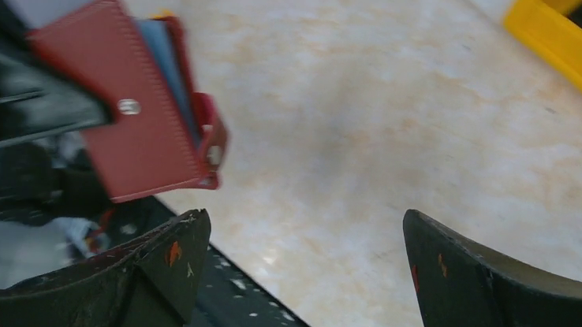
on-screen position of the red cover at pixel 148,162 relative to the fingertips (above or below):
above
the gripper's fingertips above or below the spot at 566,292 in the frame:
above
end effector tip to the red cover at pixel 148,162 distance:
11cm
